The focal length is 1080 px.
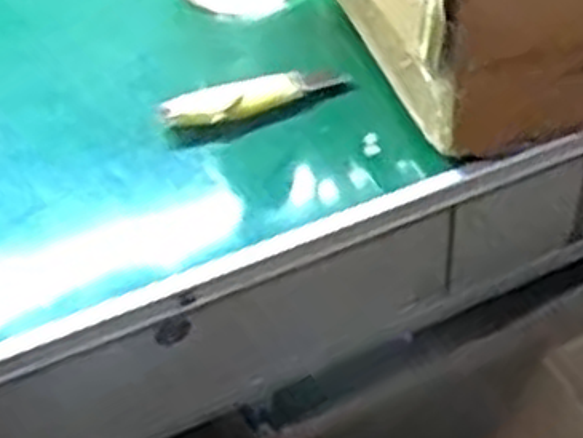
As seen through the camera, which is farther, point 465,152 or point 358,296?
point 358,296

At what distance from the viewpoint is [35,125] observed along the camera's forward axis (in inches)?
24.53

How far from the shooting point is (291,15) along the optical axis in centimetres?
68.4

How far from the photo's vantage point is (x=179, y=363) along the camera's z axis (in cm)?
62.6

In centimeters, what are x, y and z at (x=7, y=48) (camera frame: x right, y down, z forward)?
(-17.9, -10.7, 67.4)

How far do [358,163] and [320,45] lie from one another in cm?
9.1

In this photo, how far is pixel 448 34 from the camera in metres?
0.535

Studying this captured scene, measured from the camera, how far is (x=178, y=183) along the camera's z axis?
0.608 meters

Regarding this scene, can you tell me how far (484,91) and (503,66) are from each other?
1.7 centimetres

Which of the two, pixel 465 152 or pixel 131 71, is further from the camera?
pixel 131 71

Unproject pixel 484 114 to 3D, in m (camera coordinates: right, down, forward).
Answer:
(0.102, -0.056, 0.575)

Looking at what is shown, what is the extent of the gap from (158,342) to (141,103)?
5.55 inches

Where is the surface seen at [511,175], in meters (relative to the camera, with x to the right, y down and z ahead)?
(0.126, -0.025, 0.621)

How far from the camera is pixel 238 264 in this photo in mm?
569

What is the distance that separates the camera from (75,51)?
26.02 inches

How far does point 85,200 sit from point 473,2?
0.773 feet

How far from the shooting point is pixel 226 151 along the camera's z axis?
617mm

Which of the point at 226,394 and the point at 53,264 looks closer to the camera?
the point at 53,264

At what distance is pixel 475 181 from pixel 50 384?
0.851 ft

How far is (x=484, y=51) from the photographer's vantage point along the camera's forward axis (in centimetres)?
54.5

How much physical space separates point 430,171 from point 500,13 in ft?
0.353
